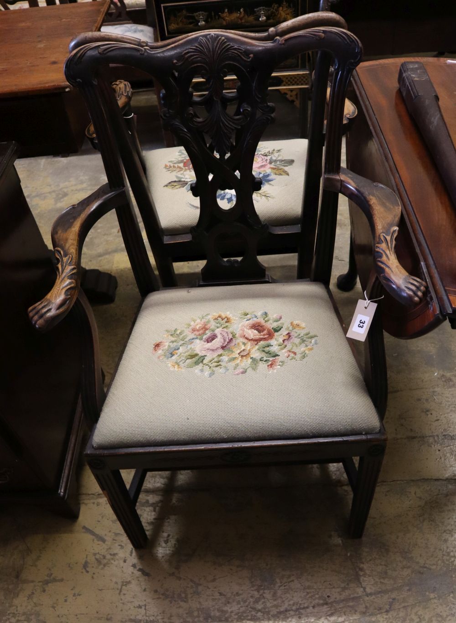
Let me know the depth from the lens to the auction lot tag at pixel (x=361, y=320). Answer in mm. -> 1408 mm.
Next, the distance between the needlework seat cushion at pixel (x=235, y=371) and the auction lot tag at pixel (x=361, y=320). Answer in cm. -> 26 cm.
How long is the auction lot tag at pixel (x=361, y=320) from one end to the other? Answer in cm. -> 8 cm.
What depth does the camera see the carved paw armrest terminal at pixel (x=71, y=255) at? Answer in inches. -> 55 in.
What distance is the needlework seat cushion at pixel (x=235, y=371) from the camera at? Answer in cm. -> 144 cm.
